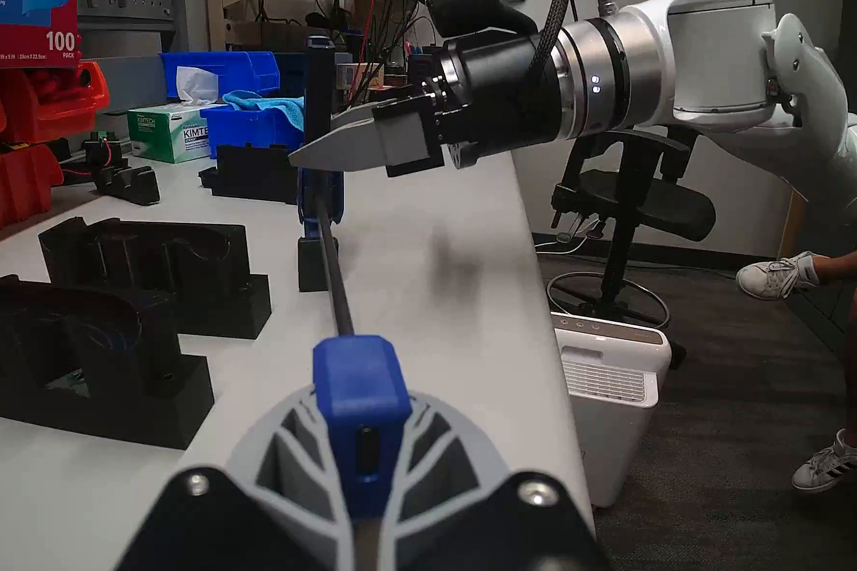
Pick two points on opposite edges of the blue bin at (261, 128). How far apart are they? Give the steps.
Physical size ≈ 12.7 cm
Opposite edges: (208, 131), (291, 124)
Size in pixels = √((291 − 208)² + (131 − 124)²) = 83 px
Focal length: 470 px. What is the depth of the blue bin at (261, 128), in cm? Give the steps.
Distance from the camera = focal length × physical size / size in pixels = 470 × 12.7 / 83 = 71.9 cm
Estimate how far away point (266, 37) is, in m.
1.33
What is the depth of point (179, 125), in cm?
68.2
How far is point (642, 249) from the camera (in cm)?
253.1
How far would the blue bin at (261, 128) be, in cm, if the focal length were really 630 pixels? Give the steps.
Distance from the camera = focal length × physical size / size in pixels = 630 × 12.7 / 83 = 96.4 cm
